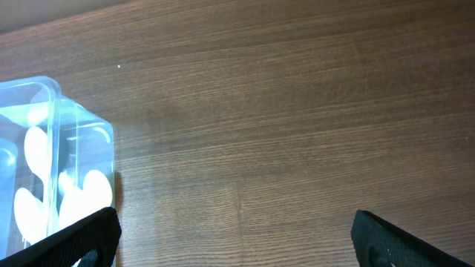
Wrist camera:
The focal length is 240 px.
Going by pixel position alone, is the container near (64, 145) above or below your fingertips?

above

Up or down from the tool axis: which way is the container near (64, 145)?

down

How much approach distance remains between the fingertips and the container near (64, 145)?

18.8 centimeters

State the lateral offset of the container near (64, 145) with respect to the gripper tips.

left by 21.2 centimeters

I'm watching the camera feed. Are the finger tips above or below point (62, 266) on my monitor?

above

